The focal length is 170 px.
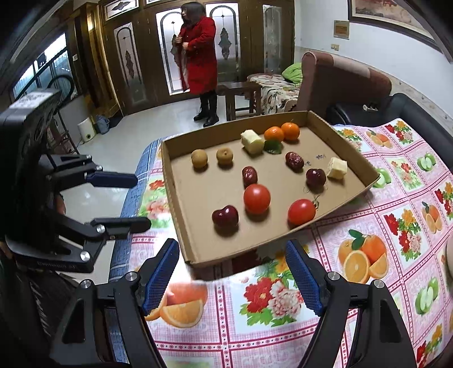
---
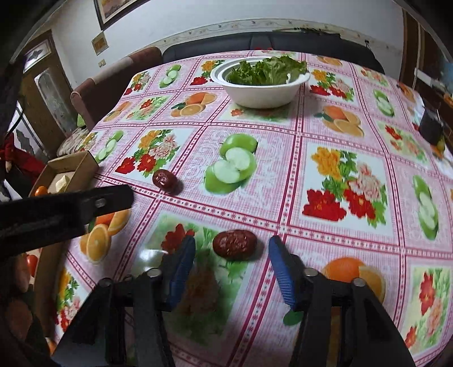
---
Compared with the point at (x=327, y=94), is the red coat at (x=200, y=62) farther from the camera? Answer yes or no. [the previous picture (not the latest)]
Yes
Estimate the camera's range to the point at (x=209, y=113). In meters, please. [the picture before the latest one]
1.96
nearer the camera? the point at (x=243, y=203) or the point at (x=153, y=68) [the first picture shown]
point at (x=243, y=203)
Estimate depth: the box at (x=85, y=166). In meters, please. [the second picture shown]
0.20
